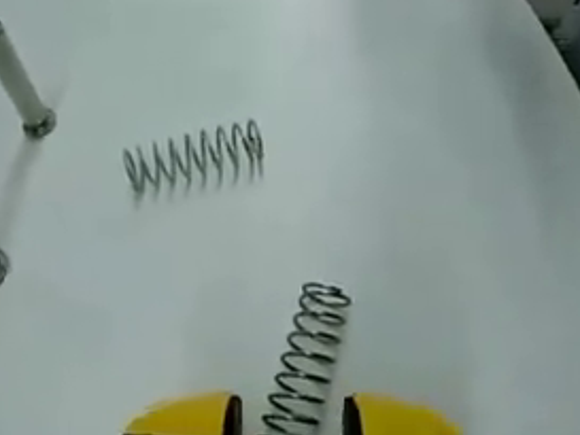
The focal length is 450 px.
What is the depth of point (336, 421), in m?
0.12
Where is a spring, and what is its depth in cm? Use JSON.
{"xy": [298, 399], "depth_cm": 12.3}
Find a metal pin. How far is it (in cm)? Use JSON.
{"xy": [39, 119], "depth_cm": 17.9}
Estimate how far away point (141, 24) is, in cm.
22.6
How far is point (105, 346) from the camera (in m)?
0.13
